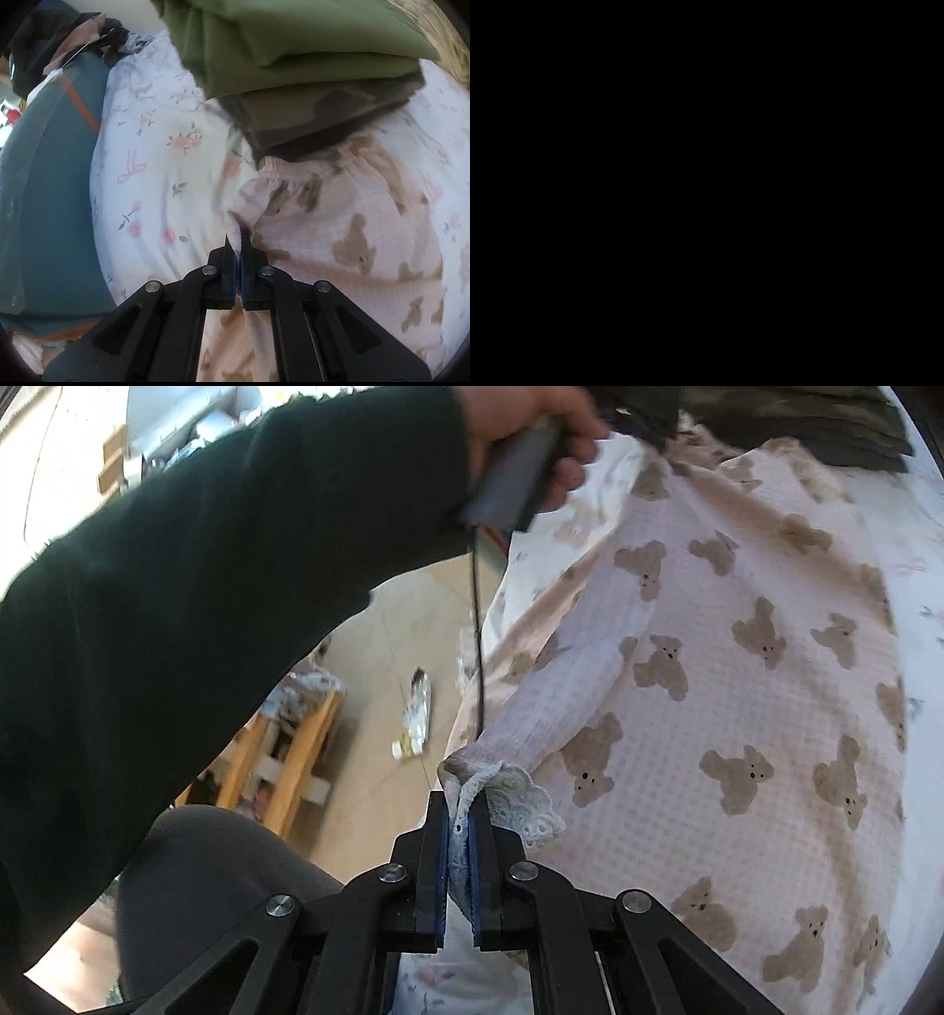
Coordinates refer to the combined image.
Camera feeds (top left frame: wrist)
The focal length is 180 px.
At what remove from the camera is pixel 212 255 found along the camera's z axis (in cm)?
9.5

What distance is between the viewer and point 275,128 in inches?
4.20

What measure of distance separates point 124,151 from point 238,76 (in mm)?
223

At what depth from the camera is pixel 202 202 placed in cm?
17.7

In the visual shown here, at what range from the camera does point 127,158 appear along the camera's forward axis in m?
0.216

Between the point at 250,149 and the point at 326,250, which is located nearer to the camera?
the point at 326,250

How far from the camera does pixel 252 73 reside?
0.071 metres

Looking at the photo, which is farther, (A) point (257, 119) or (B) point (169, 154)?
(B) point (169, 154)

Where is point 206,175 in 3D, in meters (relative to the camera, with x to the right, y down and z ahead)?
(-0.030, -0.014, 0.185)

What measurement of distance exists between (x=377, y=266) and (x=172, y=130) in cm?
27.3

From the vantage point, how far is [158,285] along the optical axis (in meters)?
0.065

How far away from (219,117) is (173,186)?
0.322 ft

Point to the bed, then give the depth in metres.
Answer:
(152,164), 0.204 metres

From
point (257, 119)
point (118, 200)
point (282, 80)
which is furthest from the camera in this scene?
point (118, 200)

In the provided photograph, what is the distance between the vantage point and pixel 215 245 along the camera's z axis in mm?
162

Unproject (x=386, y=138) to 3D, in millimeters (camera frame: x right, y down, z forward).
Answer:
(174, -59, 148)

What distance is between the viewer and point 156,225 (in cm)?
17.5

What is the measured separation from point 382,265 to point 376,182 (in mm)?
76
